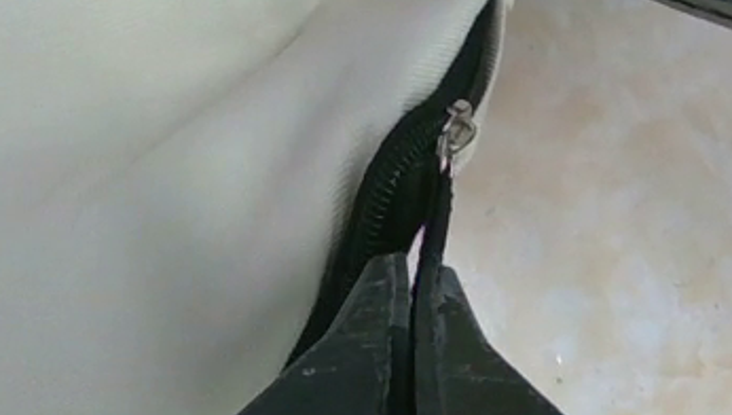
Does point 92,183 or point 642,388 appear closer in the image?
point 92,183

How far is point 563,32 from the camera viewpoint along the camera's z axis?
0.34m

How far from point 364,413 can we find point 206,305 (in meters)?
0.13

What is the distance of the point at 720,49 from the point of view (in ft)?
1.18

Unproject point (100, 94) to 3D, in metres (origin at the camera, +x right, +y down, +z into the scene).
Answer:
(-0.062, -0.027, 0.216)

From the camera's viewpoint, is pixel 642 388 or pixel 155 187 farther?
pixel 642 388

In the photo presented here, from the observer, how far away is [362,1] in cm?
20.7

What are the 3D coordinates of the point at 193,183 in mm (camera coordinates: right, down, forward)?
(-39, -6, 213)

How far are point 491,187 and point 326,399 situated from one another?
235 millimetres

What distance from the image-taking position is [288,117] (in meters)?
0.21

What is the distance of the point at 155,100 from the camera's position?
0.22m

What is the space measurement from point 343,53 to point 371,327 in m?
0.10

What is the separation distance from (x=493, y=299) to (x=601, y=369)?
47 mm

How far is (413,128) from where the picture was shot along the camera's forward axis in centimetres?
17.9

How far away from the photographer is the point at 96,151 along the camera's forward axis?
0.22 meters

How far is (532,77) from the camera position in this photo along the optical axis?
0.33 m

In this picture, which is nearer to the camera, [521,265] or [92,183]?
[92,183]

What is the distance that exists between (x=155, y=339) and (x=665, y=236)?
0.20 metres

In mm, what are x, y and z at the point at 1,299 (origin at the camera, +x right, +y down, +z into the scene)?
(-83, 21, 214)

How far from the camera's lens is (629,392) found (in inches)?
12.57

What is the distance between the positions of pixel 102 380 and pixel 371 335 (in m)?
0.13
